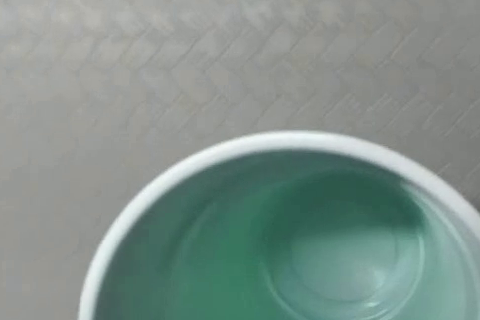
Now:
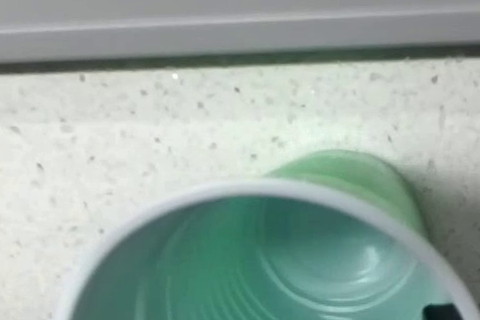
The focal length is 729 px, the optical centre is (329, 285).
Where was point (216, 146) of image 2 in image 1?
out of view
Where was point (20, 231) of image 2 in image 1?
out of view
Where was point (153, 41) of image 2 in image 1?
out of view
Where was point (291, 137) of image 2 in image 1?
out of view
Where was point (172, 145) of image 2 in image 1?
out of view
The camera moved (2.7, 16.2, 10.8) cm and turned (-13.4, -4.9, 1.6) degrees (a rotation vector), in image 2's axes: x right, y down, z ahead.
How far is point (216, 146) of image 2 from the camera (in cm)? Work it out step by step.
In image 1: out of view, so can't triangulate
Estimated depth ≈ 24.5 cm
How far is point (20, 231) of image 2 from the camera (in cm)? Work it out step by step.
In image 1: out of view, so can't triangulate
Estimated depth ≈ 27.1 cm
